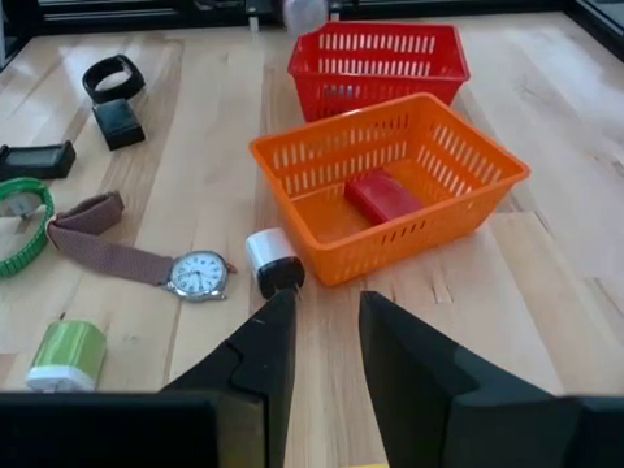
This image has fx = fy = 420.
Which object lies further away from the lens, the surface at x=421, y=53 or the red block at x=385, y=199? The surface at x=421, y=53.
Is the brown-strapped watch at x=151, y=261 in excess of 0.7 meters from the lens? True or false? False.
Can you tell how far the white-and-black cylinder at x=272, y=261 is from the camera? Around 0.259 meters.
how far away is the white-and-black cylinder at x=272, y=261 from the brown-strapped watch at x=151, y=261 Around 0.094 meters.
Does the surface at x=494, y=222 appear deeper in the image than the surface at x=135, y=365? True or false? True.
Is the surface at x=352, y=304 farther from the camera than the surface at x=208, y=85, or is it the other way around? The surface at x=208, y=85.
